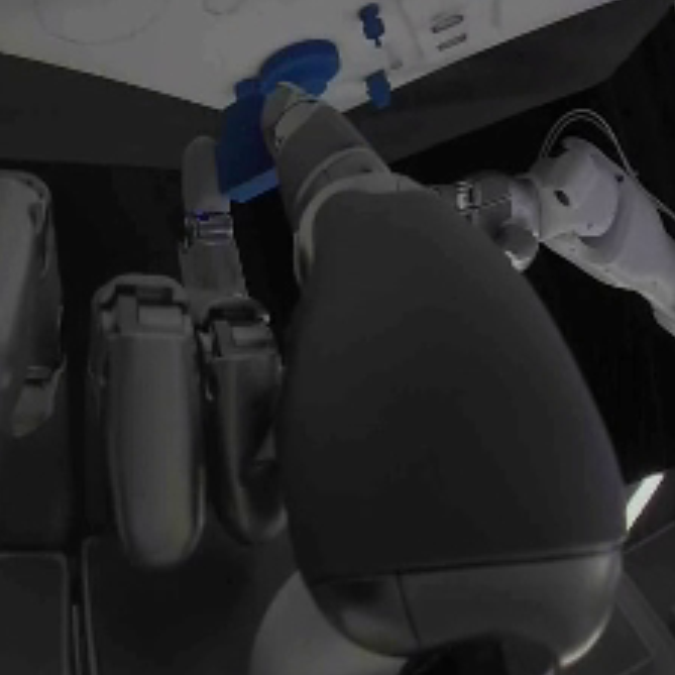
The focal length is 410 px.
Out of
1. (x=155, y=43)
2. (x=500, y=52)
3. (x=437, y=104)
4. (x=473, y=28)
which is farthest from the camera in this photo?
(x=437, y=104)

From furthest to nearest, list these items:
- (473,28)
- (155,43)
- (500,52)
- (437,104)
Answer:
(437,104)
(500,52)
(473,28)
(155,43)

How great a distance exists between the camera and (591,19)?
0.323m

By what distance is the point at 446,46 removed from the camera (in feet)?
0.964

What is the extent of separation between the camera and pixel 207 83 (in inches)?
9.93

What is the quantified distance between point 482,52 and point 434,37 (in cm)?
11.8

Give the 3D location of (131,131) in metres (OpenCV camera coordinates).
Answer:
(-0.170, -0.133, 0.288)

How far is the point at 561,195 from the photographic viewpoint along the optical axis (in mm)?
411

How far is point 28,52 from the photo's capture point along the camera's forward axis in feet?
0.466

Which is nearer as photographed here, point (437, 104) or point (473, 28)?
point (473, 28)

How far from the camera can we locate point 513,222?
1.380 ft

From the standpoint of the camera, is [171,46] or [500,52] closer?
[171,46]

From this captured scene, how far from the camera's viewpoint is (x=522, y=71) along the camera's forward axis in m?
0.445

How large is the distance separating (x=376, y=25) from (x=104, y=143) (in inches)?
9.34

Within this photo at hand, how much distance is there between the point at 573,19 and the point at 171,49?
0.379 m

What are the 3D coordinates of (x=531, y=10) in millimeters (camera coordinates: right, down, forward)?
(166, -204, 266)

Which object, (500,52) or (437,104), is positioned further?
(437,104)

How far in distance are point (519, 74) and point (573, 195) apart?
0.156 metres

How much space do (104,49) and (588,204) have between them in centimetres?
47.7

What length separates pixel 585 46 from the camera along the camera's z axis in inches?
16.04

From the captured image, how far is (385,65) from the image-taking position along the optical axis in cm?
32.4

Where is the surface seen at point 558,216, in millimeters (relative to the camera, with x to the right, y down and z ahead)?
(257, -102, 425)

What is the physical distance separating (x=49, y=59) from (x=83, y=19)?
0.118 feet
